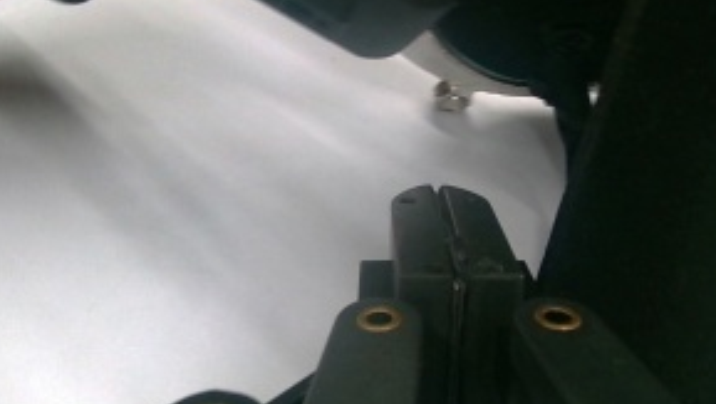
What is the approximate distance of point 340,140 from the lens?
16.3 cm

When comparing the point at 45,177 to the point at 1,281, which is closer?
the point at 1,281

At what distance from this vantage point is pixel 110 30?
198 millimetres

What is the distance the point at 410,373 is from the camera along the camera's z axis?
6.0cm

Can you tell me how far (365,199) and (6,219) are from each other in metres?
0.10

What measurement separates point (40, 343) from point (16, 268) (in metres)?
0.02

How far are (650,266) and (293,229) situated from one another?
0.09 m

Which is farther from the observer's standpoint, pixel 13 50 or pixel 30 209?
pixel 13 50

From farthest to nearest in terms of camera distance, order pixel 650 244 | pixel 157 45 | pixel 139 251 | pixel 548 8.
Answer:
pixel 157 45
pixel 139 251
pixel 548 8
pixel 650 244

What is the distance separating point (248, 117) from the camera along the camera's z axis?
0.17 meters

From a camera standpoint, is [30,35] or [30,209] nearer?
[30,209]

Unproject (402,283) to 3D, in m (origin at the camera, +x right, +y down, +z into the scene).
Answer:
(0.007, 0.012, 0.078)

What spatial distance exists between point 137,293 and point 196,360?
0.03m

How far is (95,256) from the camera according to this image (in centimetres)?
14.2

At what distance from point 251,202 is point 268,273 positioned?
24 mm

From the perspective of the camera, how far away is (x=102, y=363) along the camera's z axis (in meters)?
0.12

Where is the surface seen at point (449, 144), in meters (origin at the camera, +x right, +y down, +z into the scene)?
(0.028, -0.017, 0.161)

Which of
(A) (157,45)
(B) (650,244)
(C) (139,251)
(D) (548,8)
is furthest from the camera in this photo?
(A) (157,45)

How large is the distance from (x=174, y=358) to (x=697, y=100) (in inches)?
4.71

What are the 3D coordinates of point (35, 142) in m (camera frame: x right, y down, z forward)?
(-0.096, -0.018, 0.167)

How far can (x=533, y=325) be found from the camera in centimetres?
6.7

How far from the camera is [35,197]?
6.07 inches

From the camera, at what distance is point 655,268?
0.08m
